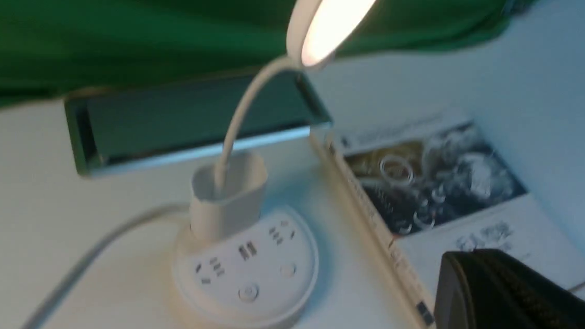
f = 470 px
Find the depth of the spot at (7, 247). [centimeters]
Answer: About 39.2 centimeters
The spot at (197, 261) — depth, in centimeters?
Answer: About 37.5 centimeters
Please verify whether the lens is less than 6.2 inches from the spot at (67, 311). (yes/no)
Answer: No
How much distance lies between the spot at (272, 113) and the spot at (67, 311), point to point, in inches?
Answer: About 10.6 inches
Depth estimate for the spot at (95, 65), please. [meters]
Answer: About 0.472 meters
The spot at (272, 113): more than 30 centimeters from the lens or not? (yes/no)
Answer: Yes
